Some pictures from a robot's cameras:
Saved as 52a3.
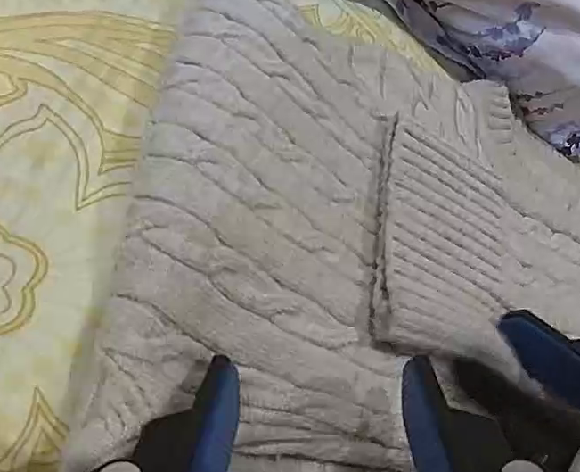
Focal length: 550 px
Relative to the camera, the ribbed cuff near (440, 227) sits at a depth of 0.189 m.
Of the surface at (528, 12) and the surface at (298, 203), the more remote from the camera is the surface at (528, 12).
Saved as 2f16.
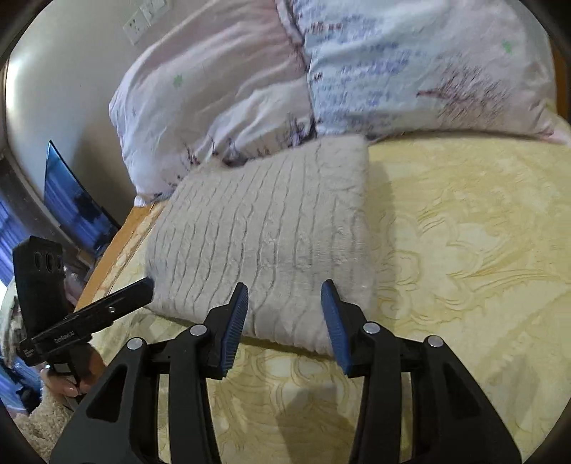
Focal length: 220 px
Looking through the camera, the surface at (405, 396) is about 0.084 m away.
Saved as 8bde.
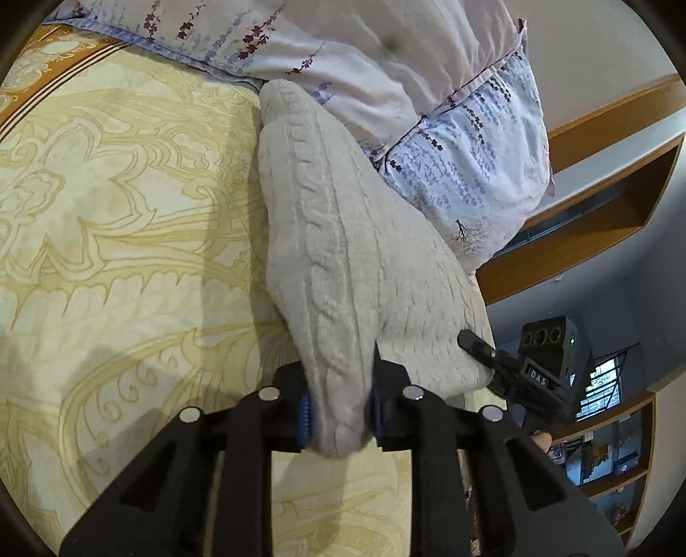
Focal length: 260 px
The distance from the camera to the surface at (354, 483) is 0.126 m.
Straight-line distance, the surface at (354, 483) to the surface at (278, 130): 0.217 m.
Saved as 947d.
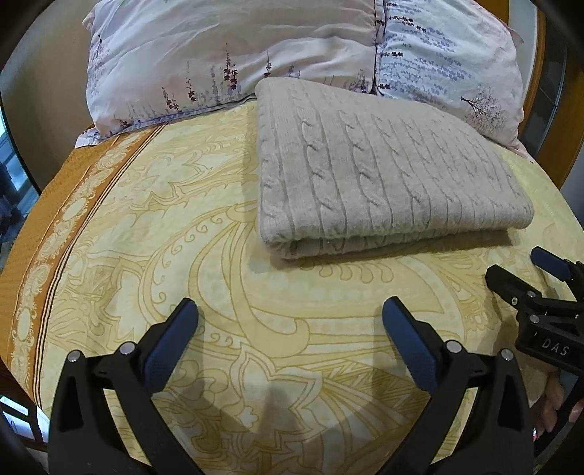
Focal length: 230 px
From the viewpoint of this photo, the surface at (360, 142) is 0.126 m away.
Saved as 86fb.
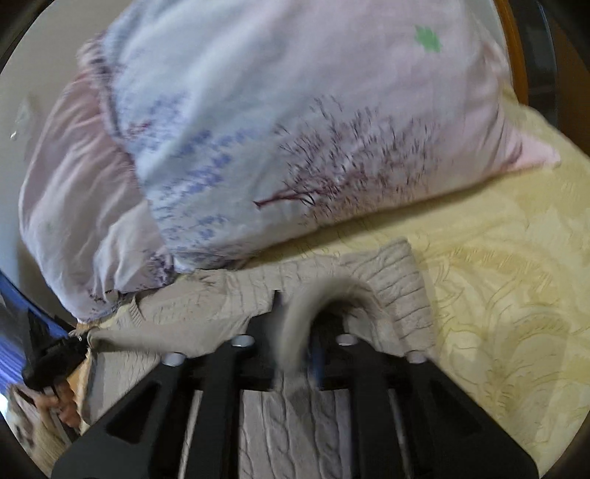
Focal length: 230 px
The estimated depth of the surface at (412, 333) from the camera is 0.098 m.
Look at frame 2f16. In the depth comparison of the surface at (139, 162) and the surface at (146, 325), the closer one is the surface at (146, 325).
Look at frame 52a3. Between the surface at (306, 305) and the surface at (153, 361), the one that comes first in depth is the surface at (153, 361).
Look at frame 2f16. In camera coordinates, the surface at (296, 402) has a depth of 0.101 m.
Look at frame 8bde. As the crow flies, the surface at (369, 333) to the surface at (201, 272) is 0.083 m.
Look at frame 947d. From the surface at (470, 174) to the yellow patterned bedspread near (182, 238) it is 0.223 m.
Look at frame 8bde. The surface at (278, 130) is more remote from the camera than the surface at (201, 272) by 0.021 m.
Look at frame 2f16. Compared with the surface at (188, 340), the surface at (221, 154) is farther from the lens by 0.277 m.
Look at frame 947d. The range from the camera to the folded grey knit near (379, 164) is 0.123 m.
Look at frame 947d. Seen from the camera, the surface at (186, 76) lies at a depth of 0.234 m.
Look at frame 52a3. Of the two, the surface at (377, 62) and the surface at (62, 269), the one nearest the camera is the surface at (62, 269).
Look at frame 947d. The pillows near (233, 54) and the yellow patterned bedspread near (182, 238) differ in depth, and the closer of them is the yellow patterned bedspread.
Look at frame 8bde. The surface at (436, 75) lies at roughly 0.236 m from the camera.
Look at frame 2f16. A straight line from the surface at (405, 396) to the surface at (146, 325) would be 0.242 m long.
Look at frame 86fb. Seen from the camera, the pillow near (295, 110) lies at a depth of 0.121 m.
